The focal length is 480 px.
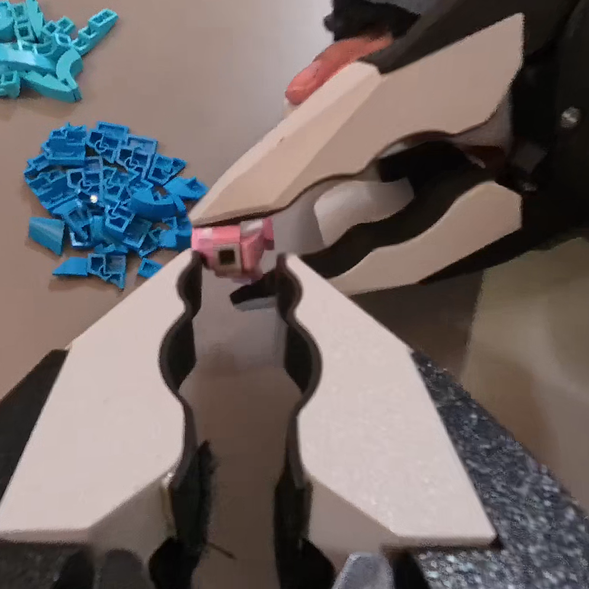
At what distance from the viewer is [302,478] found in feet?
0.232

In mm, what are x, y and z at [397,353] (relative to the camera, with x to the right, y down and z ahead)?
(20, 12, 98)

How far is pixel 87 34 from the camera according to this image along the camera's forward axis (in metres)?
0.248

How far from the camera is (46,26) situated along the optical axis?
0.238m

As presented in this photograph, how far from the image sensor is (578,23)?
0.138 metres

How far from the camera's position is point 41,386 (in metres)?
0.080

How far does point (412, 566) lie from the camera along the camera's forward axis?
0.205 ft

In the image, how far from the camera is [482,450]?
78 millimetres

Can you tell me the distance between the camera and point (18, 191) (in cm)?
21.4

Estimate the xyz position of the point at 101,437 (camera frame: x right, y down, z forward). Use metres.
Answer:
(-0.031, 0.023, 0.073)

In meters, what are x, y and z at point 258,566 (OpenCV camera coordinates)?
(-0.015, 0.104, 0.178)

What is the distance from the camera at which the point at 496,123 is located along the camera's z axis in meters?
0.168
